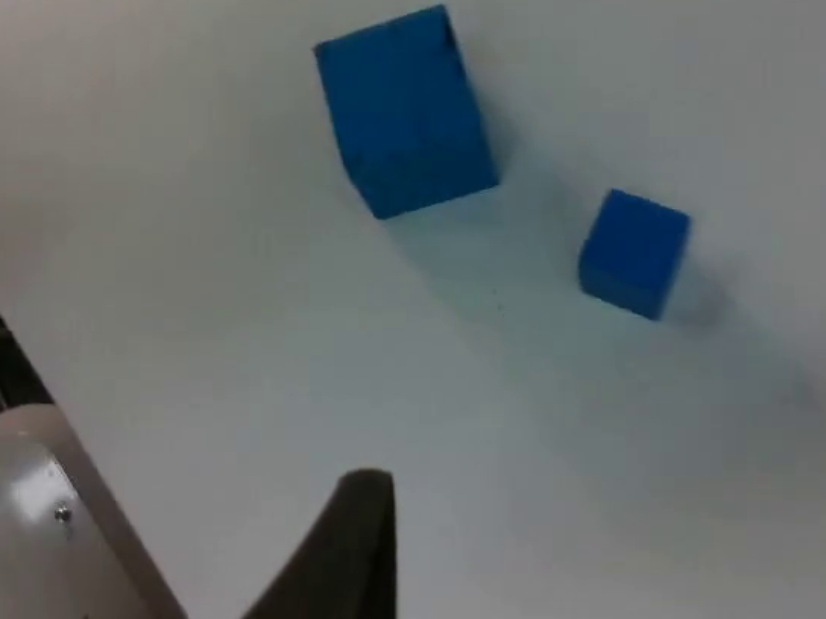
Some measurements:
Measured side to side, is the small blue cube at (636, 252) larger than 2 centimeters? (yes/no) yes
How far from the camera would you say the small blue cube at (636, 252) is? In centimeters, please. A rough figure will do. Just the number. 31
